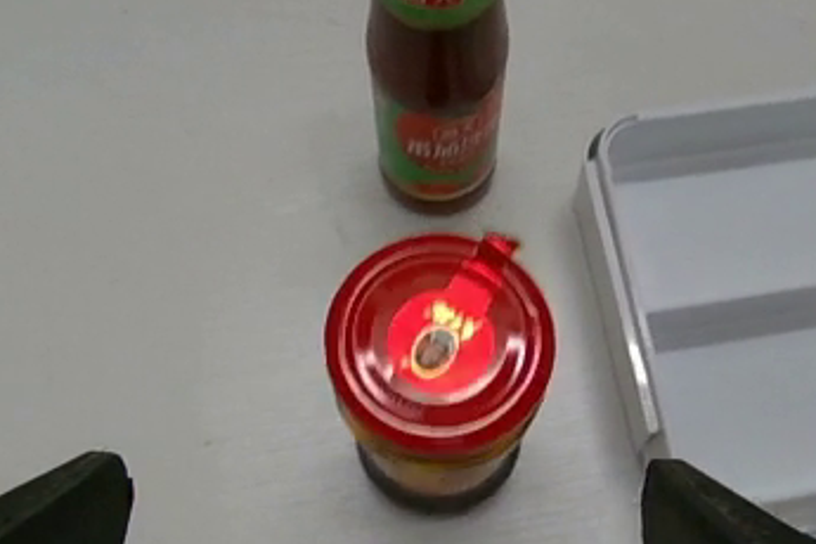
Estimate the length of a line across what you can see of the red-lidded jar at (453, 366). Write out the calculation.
True size ≈ 6.5 cm
Endpoints: (341, 413), (553, 325)
Apparent size = √((553 - 341)² + (413 - 325)²) = 230 px
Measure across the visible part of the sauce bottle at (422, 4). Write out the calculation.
True size ≈ 4.3 cm
Endpoints: (372, 4), (502, 4)
Apparent size = 502 - 372 = 130 px
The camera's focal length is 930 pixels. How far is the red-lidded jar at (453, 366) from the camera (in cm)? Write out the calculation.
Depth = focal length · true size / apparent size = 930 · 6.5 / 230 = 26.3 cm
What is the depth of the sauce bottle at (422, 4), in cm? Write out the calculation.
Depth = focal length · true size / apparent size = 930 · 4.3 / 130 = 30.8 cm
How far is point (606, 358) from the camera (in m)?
0.400
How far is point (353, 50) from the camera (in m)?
0.449
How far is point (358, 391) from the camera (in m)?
0.259
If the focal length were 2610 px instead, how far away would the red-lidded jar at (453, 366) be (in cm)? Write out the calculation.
Depth = focal length · true size / apparent size = 2610 · 6.5 / 230 = 73.8 cm
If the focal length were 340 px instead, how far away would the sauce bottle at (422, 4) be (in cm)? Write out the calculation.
Depth = focal length · true size / apparent size = 340 · 4.3 / 130 = 11.2 cm
